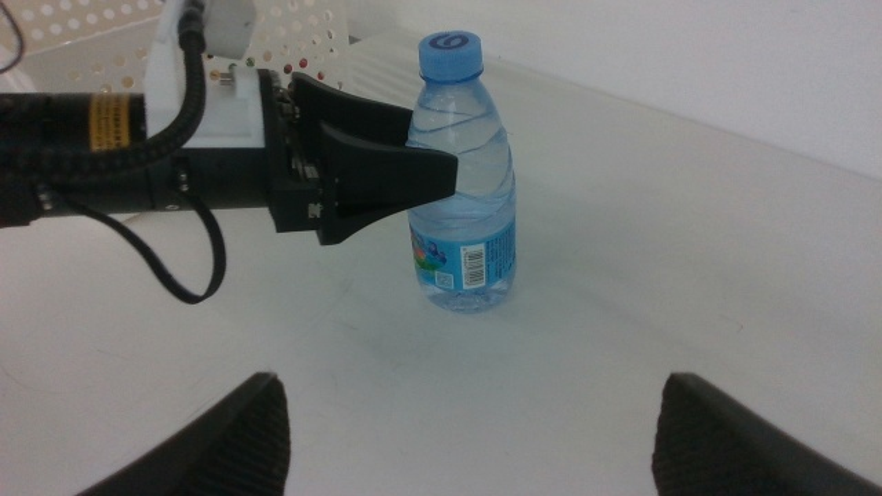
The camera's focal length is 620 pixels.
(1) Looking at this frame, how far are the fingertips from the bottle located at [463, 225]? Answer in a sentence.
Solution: Right now, the bottle located at [463, 225] is 22.1 centimetres from the gripper tips.
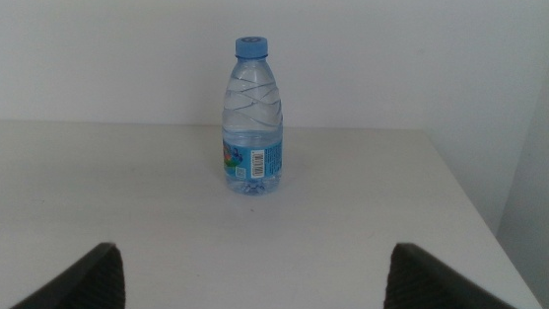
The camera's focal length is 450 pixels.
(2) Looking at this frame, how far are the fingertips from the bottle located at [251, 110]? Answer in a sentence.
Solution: Right now, the bottle located at [251, 110] is 34.2 centimetres from the gripper tips.
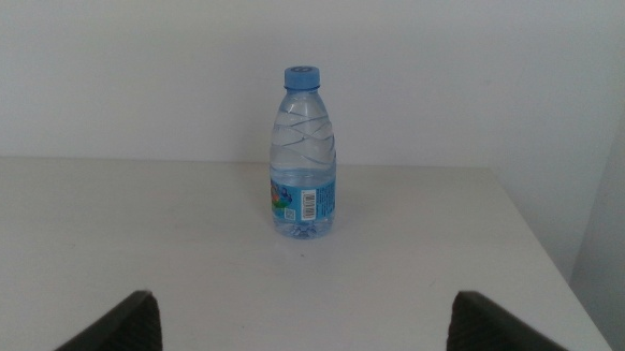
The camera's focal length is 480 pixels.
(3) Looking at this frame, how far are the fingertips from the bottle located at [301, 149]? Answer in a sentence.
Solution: Right now, the bottle located at [301, 149] is 34.1 centimetres from the gripper tips.
